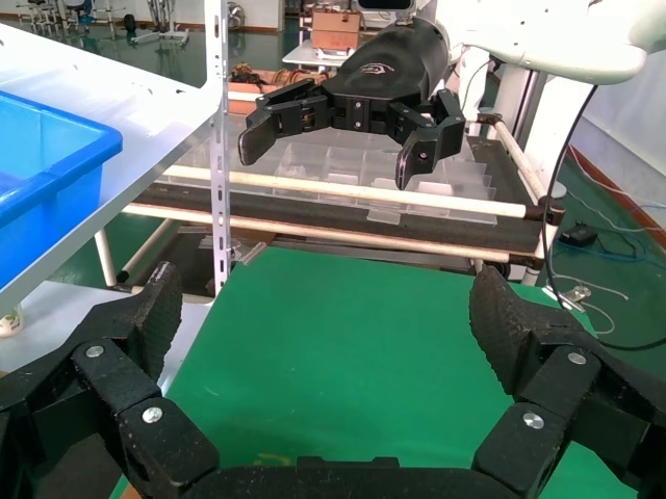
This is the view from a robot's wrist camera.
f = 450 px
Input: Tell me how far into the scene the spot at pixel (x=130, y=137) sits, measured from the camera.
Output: The camera sees the spot at pixel (x=130, y=137) at a depth of 50.7 centimetres.
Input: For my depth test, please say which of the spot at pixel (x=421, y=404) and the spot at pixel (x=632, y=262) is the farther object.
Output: Ranking the spot at pixel (x=421, y=404) and the spot at pixel (x=632, y=262) by depth, the farther comes out as the spot at pixel (x=632, y=262).
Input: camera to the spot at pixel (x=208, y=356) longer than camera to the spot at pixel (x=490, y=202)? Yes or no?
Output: no
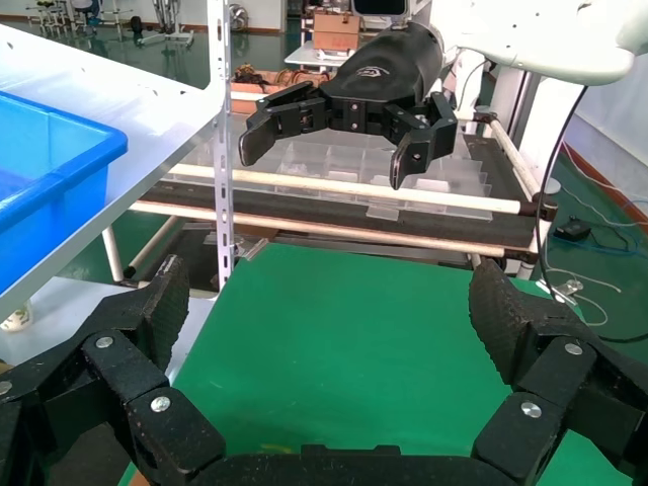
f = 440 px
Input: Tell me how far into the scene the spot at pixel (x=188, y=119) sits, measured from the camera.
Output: The camera sees the spot at pixel (x=188, y=119) at a depth of 57.7 centimetres.
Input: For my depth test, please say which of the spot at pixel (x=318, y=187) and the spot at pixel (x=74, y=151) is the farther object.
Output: Ranking the spot at pixel (x=318, y=187) and the spot at pixel (x=74, y=151) by depth, the farther comes out as the spot at pixel (x=318, y=187).
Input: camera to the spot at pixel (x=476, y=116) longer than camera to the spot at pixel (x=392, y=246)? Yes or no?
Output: yes
